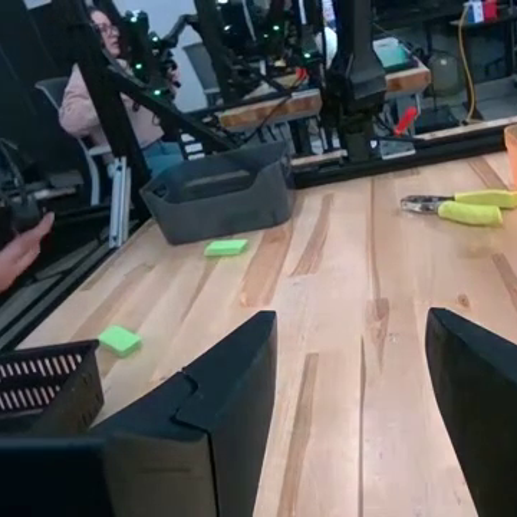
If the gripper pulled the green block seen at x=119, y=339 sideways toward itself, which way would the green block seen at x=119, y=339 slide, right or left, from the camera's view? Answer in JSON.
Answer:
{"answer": "right"}
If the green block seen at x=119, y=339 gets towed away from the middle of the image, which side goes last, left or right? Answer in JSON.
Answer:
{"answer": "right"}
